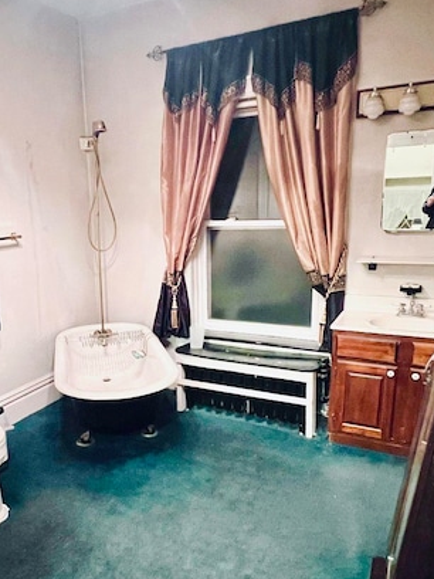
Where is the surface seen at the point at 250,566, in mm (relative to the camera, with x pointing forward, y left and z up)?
(1866, -126, -1133)

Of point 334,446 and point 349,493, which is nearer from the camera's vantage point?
point 349,493

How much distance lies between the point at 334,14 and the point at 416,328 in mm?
1836

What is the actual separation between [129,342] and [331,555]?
1.96 meters

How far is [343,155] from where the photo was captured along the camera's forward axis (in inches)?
116

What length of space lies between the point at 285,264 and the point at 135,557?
2123 millimetres

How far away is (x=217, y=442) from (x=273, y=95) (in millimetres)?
2150

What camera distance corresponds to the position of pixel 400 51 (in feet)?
9.42

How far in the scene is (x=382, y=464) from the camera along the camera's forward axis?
2.68 m

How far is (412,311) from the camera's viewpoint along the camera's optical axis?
2948mm

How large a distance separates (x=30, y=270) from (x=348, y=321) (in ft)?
6.90

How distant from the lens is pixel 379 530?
2138mm

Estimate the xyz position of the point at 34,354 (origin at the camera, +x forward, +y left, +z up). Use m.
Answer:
(3.22, 1.32, -0.47)

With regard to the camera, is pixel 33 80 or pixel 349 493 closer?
pixel 349 493

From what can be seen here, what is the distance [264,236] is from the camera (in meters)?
3.39

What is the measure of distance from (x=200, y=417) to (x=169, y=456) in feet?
1.84

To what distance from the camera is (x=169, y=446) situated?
9.16 ft

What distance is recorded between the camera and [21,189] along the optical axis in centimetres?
306

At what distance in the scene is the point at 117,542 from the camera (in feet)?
6.39

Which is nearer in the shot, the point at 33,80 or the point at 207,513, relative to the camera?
the point at 207,513

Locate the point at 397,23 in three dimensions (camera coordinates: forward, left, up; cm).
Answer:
(285, -96, 144)
